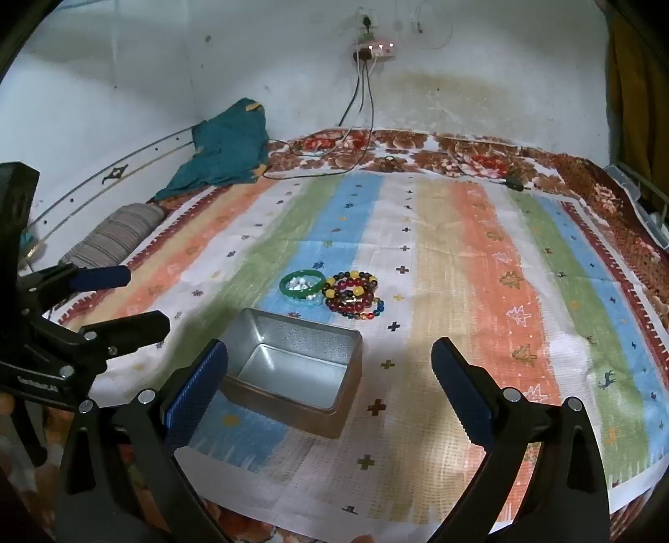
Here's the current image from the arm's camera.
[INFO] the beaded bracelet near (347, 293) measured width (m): 0.071
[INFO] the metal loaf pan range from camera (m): 0.274
